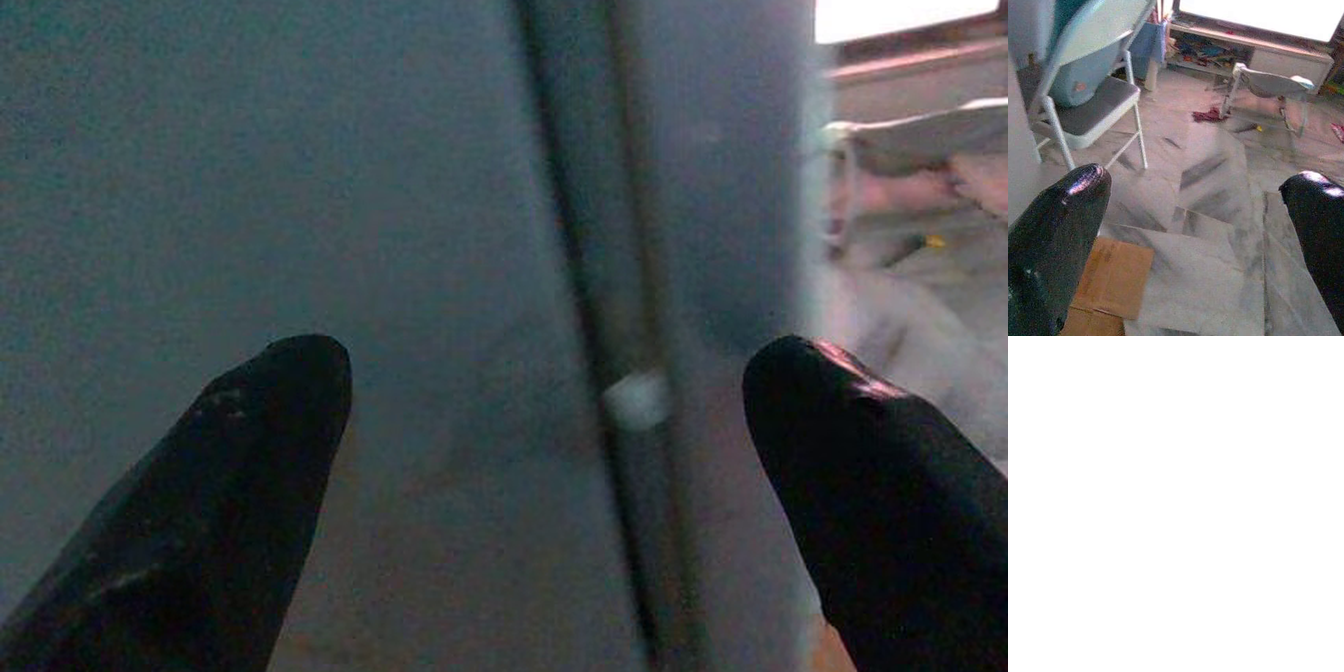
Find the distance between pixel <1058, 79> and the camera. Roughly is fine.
The depth is 67 cm.

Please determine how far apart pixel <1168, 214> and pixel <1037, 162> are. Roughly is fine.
I get 56 cm.

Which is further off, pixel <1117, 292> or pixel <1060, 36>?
Pixel <1117, 292>.

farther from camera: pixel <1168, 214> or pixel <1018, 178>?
Pixel <1168, 214> sits farther back.

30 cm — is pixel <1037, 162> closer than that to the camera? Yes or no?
No.

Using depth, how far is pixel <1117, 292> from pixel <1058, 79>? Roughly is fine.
I get 61 cm.

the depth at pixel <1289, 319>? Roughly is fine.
It's 86 cm away.

